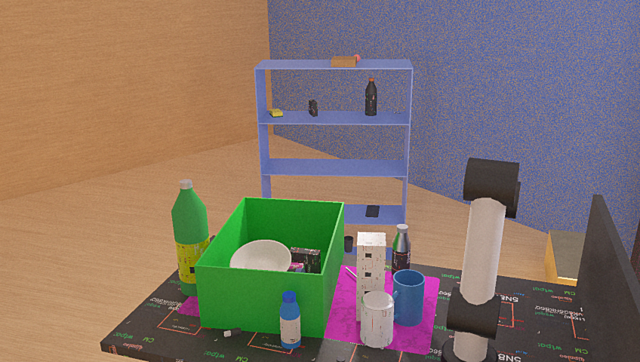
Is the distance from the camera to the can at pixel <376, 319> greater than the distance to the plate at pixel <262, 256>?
no
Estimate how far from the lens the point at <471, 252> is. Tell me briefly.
Measured from the camera, the point at <471, 252> is 1.09 m away.
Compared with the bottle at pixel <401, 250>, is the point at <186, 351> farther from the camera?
no
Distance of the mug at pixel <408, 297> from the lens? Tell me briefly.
Along the camera's viewing axis, the mug at pixel <408, 297> is 1.27 m out.
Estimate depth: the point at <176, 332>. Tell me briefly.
The point at <176, 332> sits 1.29 m from the camera.
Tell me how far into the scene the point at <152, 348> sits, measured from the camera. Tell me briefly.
From where the picture was taken, the point at <152, 348> is about 1.24 m away.
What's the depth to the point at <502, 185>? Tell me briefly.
Along the camera's viewing axis, the point at <502, 185> is 1.04 m out.
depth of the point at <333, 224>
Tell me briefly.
The estimated depth of the point at <333, 224> from the camera is 1.60 m.
